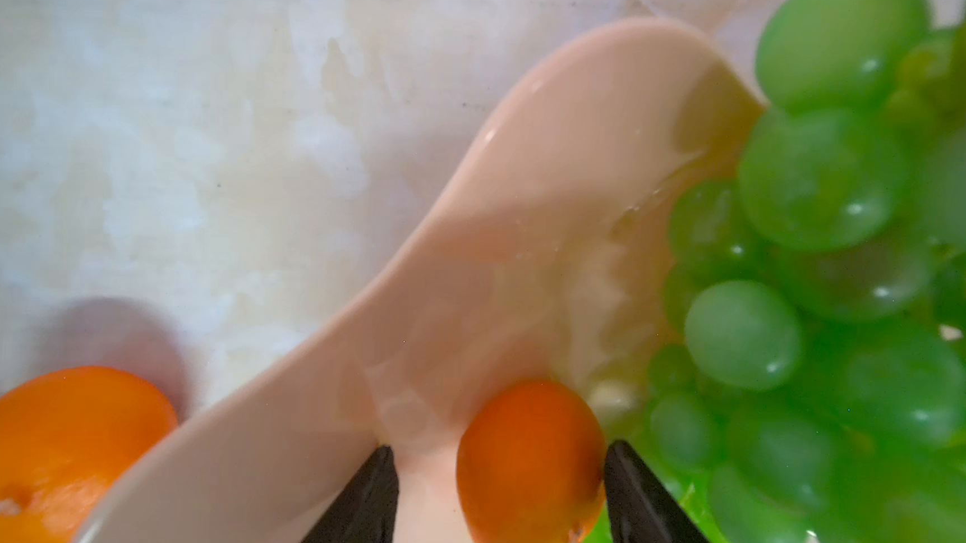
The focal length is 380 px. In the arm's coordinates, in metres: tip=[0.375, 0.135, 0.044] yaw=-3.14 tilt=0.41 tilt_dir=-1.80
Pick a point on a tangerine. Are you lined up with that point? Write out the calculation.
Tangerine: pixel (547, 525)
Where the gripper would land: (505, 469)
Gap right in the picture: about 0.009 m
Gap up in the picture: about -0.006 m
Picture right, in the arm's axes = (cos(yaw), sin(yaw)) = (cos(-3.14), sin(-3.14)) = (-1.000, -0.002)
Picture up, in the arm's axes = (-sin(yaw), cos(yaw)) = (0.002, -1.000)
Move = gap right * picture right + gap up * picture up = 0.009 * (-1.000, -0.002) + (-0.006) * (0.002, -1.000) = (-0.009, 0.006) m
Goal = tip + move = (0.375, 0.135) + (-0.009, 0.006) = (0.366, 0.141) m
Length of the move = sqrt((-0.009)^2 + 0.006^2) = 0.011 m
Lined up (within 0.02 m)? 0.011 < 0.02, so yes
